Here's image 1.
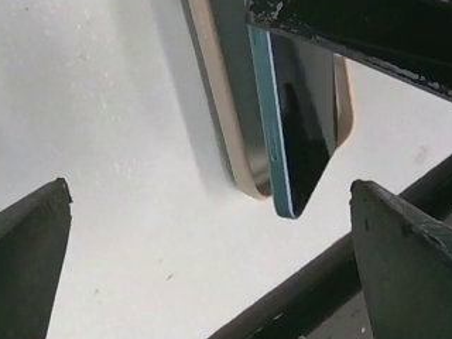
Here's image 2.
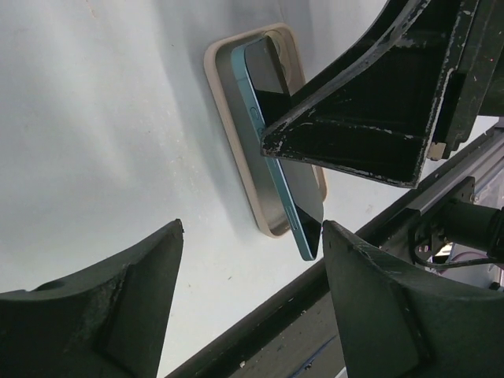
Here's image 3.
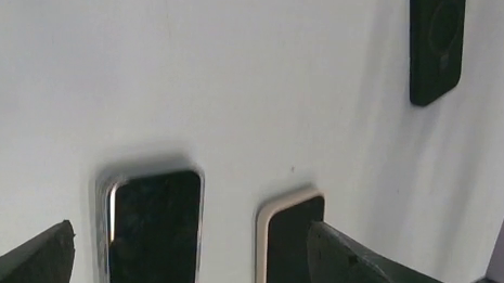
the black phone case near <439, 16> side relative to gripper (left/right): right
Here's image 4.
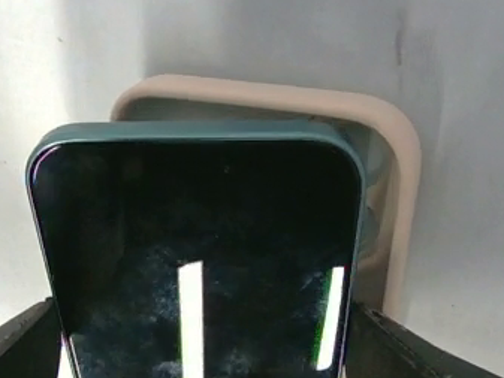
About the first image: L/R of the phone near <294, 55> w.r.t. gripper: right
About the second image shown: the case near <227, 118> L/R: left
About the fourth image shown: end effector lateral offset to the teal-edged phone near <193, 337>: left 2 mm
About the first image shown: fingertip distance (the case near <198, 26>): 88 mm
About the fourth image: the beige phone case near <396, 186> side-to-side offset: right 44 mm
